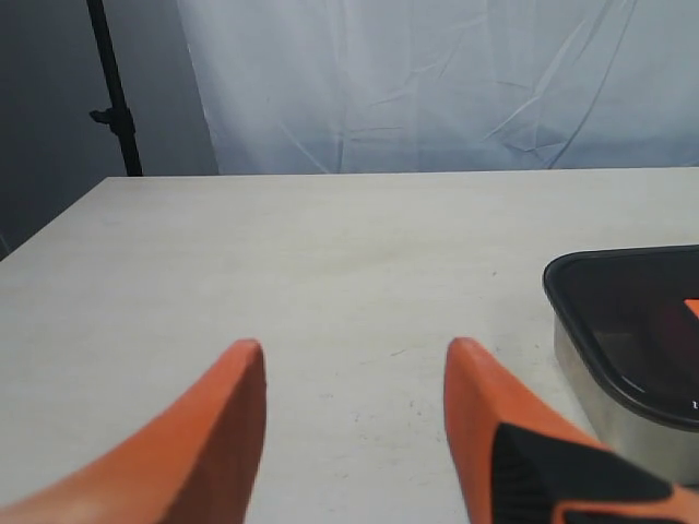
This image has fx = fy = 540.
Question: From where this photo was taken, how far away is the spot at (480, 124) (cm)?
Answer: 72.8 cm.

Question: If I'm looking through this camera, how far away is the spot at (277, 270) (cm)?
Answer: The spot at (277, 270) sits about 51.5 cm away.

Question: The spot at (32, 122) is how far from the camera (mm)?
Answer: Around 902 mm.

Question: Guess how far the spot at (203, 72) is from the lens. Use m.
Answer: That's 0.749 m.

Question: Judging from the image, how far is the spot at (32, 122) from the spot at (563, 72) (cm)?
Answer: Around 82.4 cm, point to point.

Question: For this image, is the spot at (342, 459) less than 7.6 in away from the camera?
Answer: No

